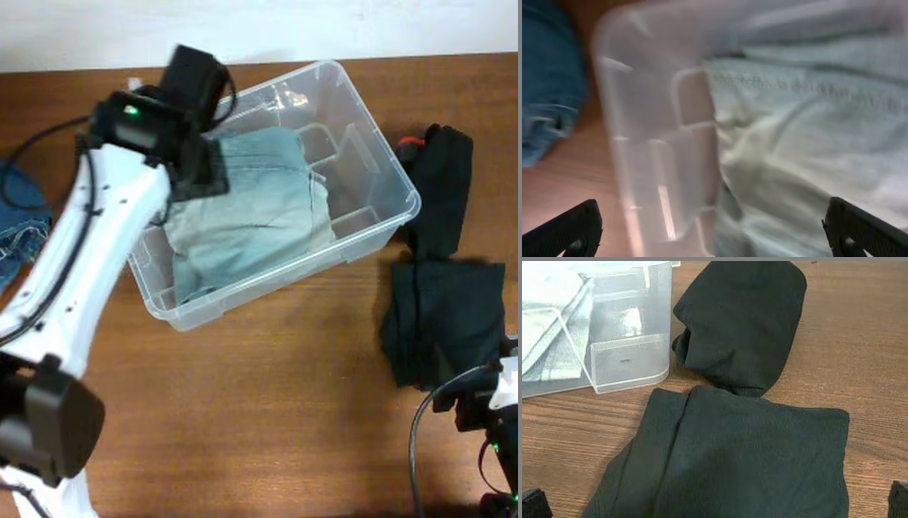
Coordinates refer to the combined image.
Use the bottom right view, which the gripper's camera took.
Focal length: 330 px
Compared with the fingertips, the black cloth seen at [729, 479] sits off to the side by 1.6cm right.
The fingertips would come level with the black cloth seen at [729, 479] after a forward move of 10.9cm.
